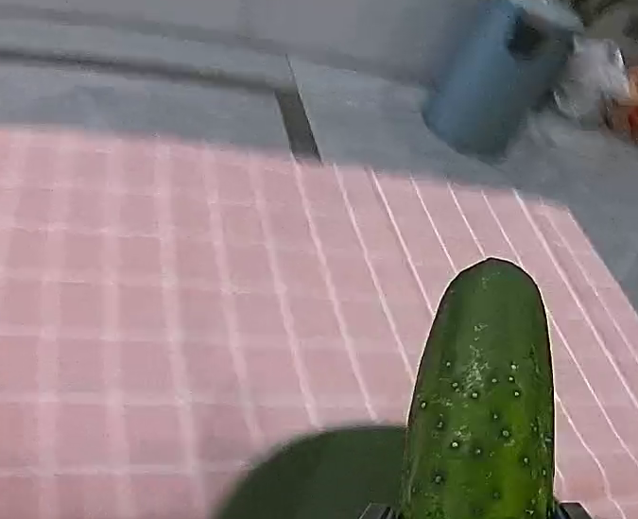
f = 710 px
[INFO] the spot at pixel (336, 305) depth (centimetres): 47.0
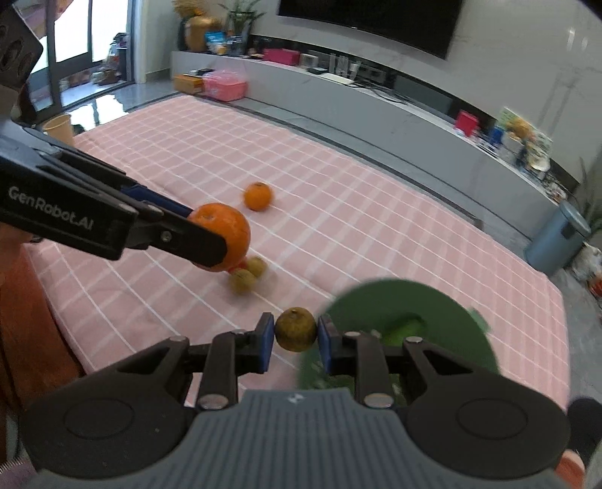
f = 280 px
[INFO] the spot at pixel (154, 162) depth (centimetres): 45.1
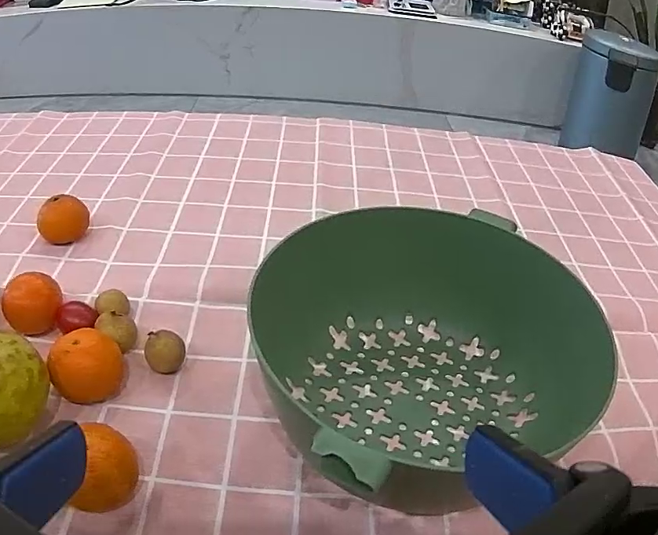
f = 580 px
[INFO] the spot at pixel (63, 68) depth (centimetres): 173.7
